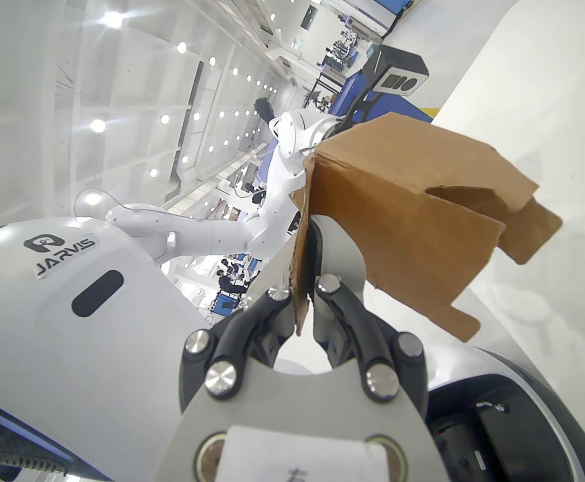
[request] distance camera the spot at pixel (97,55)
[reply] Depth: 303.9 centimetres.
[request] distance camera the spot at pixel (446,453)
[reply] Depth: 53.5 centimetres.
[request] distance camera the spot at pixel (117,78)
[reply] Depth: 349.4 centimetres.
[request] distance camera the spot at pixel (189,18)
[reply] Depth: 408.4 centimetres.
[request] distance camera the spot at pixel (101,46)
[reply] Depth: 301.5 centimetres.
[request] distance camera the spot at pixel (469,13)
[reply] Depth: 207.9 centimetres.
